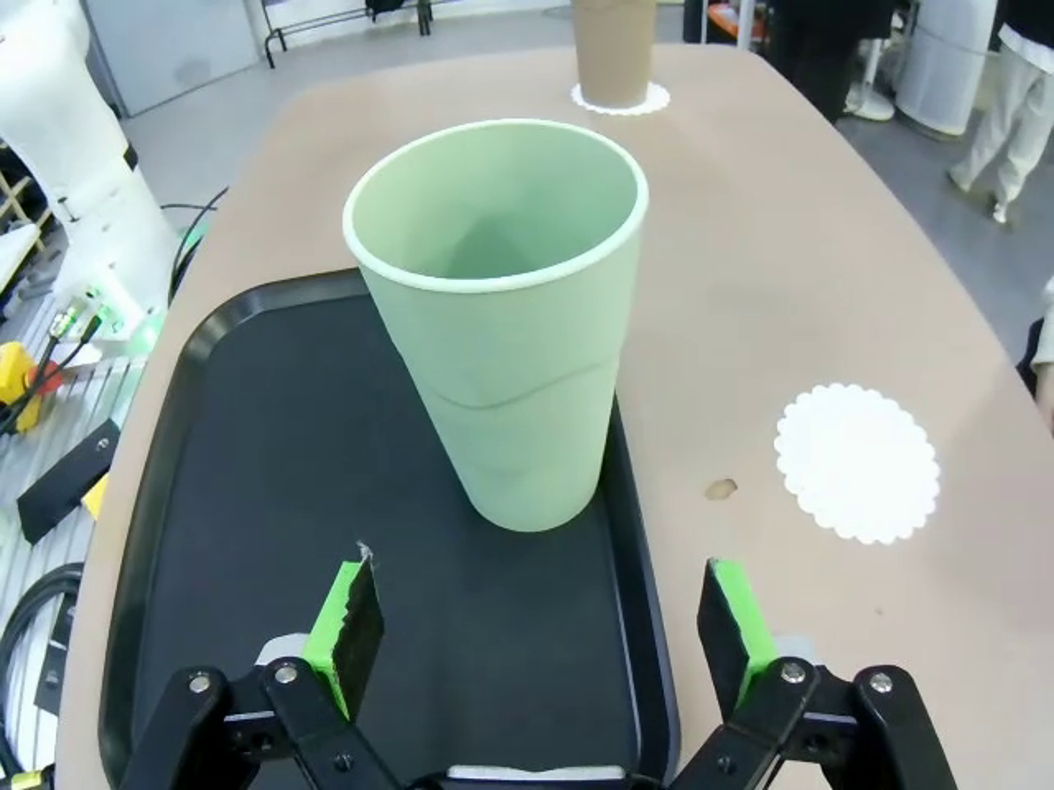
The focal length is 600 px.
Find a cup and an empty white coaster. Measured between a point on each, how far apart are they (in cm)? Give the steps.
Cup: pixel (503, 315), depth ~ 14.1 cm
Empty white coaster: pixel (857, 463), depth ~ 27.9 cm
Offset across the image ~ 18.4 cm
Depth offset = 27.9 - 14.1 = 13.8 cm
Total distance = sqrt(offset across the image**2 + depth offset**2) = sqrt(18.4**2 + 13.8**2) = 23.0 cm
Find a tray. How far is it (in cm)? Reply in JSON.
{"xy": [233, 545], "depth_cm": 27.2}
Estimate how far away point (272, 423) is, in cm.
31.7
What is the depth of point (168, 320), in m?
0.383
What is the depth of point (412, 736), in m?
0.216
